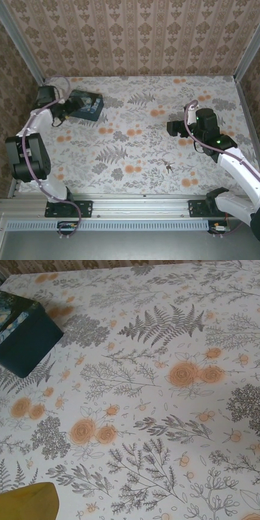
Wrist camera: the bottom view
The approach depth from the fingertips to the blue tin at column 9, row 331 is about thirteen inches.
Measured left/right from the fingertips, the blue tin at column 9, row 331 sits ten inches left.
